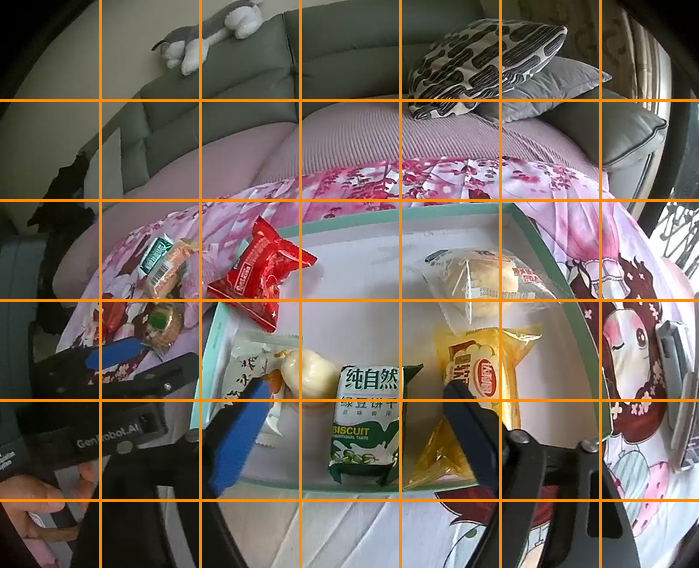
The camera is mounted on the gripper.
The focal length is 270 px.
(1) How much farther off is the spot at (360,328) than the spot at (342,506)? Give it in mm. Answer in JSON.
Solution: {"result_mm": 73}
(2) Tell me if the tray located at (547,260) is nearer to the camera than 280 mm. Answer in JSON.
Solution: {"result": true}
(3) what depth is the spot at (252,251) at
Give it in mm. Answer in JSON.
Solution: {"result_mm": 206}
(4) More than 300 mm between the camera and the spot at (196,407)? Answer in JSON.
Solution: {"result": false}
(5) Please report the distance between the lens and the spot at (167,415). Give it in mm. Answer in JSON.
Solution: {"result_mm": 197}
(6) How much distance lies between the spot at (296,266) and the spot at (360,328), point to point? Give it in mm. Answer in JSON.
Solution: {"result_mm": 78}
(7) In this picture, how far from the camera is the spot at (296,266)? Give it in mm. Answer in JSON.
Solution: {"result_mm": 228}
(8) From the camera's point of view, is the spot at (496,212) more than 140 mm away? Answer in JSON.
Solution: {"result": true}
